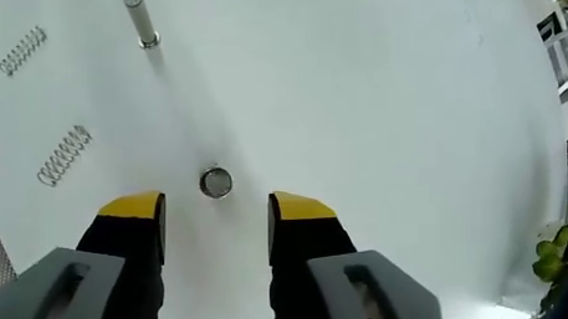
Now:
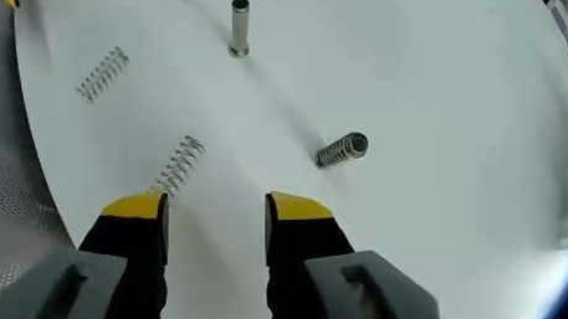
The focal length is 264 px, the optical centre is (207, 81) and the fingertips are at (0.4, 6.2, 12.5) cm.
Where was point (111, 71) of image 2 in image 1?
[30, 49]
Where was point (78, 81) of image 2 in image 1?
[2, 56]
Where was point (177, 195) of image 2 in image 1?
[63, 183]
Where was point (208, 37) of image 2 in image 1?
[125, 23]
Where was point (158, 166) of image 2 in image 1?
[49, 151]
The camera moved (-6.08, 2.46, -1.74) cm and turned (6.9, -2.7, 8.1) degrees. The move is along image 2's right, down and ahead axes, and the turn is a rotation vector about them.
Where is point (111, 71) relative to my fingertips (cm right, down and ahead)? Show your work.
In image 1: (30, 49)
Lens distortion: too large to triangulate
Depth ≈ 21.4 cm
Right of the camera ≈ -8.2 cm
Down from the camera ≈ -0.9 cm
From the fingertips = (right, down, depth) - fingertips = (-8.2, -0.9, 21.4) - (0.4, 6.2, 12.5) = (-8.6, -7.1, 8.9) cm
Between the fingers? no
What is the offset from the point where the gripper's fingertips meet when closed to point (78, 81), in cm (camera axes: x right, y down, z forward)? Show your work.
In image 1: (2, 56)
Lens distortion: too large to triangulate
Depth ≈ 21.3 cm
Right of the camera ≈ -11.4 cm
Down from the camera ≈ 0.0 cm
From the fingertips = (right, down, depth) - fingertips = (-11.4, 0.0, 21.3) - (0.4, 6.2, 12.5) = (-11.8, -6.2, 8.8) cm
Between the fingers? no
